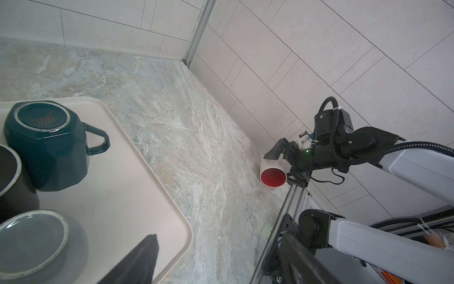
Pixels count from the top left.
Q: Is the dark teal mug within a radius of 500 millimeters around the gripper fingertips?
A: yes
